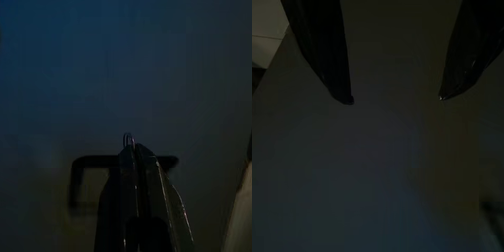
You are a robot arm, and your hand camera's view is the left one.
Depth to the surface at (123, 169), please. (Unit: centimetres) Roughly 8.4 centimetres.
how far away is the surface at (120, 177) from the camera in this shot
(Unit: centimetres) 8.0 centimetres from the camera.
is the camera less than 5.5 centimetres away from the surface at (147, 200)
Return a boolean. False
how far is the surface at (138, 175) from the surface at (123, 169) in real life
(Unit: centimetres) The distance is about 0.6 centimetres.
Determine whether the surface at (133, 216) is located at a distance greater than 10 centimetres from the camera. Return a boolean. False
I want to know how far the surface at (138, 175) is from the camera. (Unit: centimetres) It's roughly 8.4 centimetres from the lens.
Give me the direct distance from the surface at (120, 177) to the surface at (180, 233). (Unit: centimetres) ~2.8 centimetres
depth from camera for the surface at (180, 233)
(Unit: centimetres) 6.4 centimetres, roughly.
